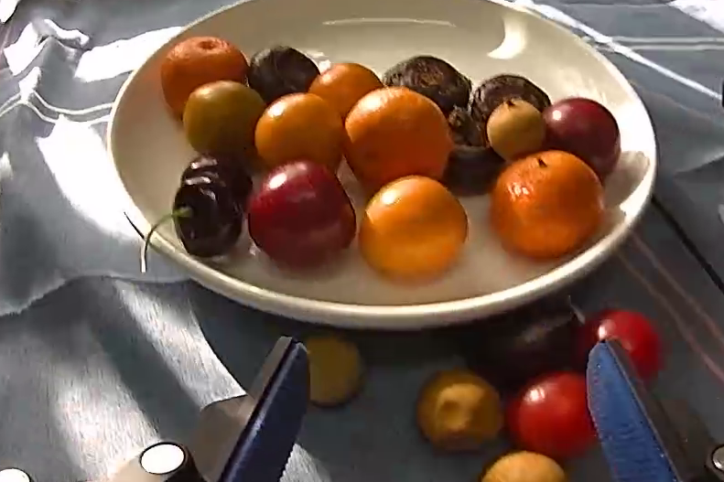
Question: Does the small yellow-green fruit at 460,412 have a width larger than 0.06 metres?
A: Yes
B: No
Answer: B

